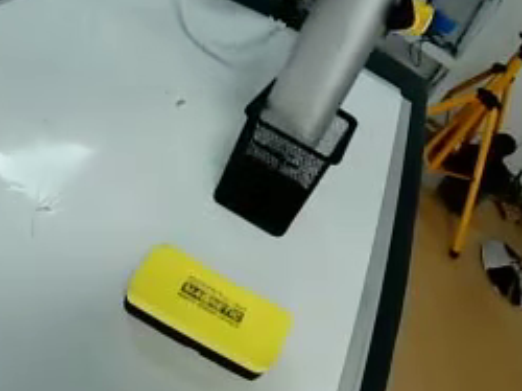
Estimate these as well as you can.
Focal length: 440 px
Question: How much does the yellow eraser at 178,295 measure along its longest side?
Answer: 4.2 inches

